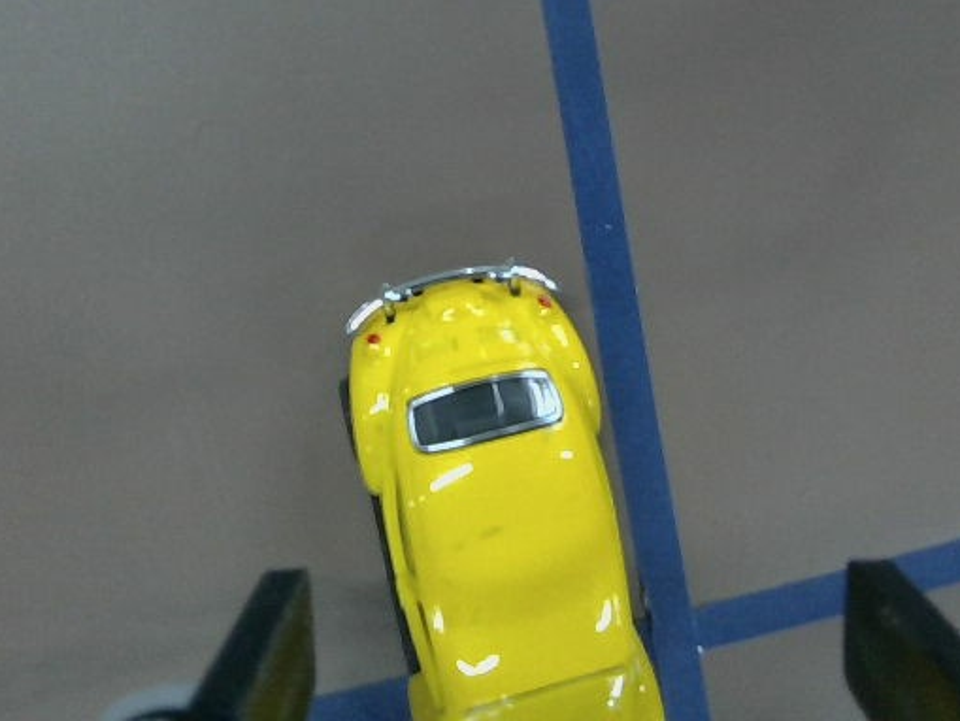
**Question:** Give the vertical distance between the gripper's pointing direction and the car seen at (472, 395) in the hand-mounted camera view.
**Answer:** up by 3.6 cm

